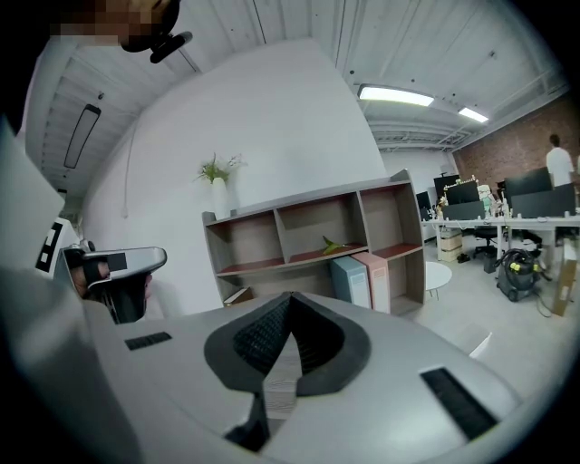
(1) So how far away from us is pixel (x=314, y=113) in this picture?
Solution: 0.595 metres.
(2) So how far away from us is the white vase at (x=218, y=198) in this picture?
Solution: 0.545 metres.
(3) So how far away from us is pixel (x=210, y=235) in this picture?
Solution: 0.522 metres.
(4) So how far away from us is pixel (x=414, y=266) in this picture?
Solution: 0.486 metres.
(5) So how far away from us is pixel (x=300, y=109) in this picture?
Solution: 0.601 metres.
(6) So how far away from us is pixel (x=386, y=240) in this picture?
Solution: 0.566 metres.
